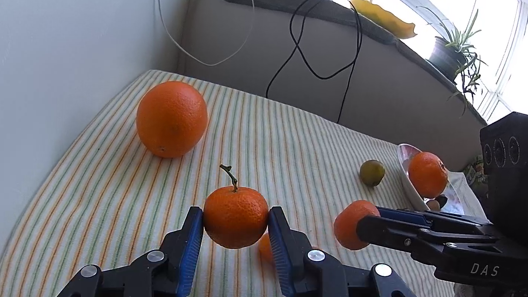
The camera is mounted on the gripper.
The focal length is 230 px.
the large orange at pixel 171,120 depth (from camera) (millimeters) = 171
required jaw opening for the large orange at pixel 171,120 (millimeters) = 65
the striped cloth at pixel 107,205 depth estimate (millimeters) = 148
